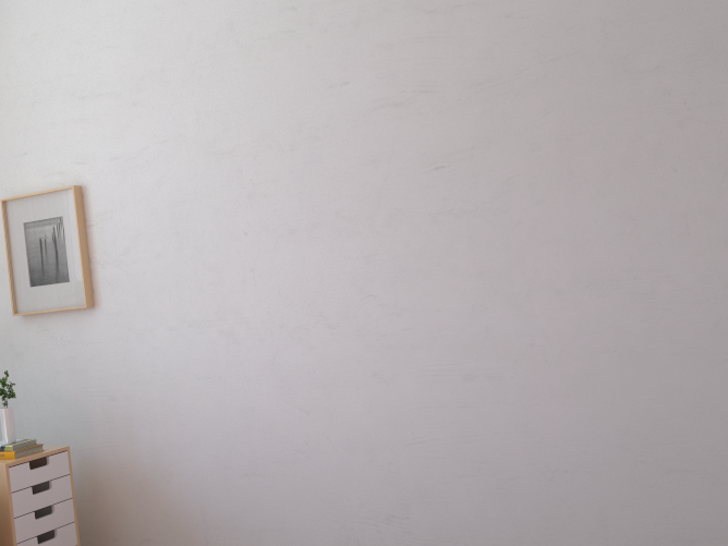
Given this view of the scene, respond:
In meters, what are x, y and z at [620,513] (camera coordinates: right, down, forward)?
(0.84, 0.79, 3.20)

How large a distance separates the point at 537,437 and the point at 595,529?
346 mm

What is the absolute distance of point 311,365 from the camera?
3.66 metres

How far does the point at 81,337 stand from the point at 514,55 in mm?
2181

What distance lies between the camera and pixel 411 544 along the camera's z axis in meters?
3.51

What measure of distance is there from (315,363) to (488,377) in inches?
26.7

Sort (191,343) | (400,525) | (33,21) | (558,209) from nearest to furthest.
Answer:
(558,209) → (400,525) → (191,343) → (33,21)

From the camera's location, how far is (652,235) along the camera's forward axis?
3.12m

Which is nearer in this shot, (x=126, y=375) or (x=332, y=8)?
(x=332, y=8)

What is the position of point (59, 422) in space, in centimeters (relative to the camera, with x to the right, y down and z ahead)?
(-135, 66, 421)

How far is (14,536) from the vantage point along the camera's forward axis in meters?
3.58

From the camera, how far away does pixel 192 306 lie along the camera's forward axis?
388cm

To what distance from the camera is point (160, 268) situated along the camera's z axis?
394cm

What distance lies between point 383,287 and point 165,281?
0.98 metres

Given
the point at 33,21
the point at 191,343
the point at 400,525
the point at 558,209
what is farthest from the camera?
the point at 33,21

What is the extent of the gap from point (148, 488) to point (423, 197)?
1.71 m

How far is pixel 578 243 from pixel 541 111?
457 mm

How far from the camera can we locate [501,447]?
11.0ft

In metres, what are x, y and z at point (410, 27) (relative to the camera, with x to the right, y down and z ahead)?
(0.16, -0.87, 3.44)

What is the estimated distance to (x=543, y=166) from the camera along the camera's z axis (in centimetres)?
326

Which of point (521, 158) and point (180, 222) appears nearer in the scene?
point (521, 158)

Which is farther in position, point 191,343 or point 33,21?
point 33,21

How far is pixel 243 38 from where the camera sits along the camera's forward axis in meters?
3.73
